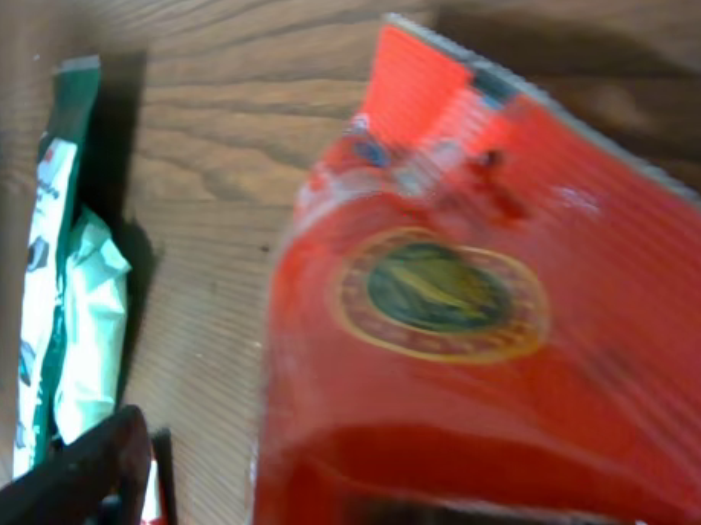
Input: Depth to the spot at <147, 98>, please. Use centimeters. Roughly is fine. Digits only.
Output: 25
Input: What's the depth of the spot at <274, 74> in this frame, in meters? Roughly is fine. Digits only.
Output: 0.18
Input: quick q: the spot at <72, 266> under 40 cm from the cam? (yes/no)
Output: yes
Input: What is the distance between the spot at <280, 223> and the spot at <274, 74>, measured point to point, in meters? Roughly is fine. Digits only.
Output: 0.05
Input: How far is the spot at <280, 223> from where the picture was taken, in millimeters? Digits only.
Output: 174
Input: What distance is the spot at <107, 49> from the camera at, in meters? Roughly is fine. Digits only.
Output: 0.28
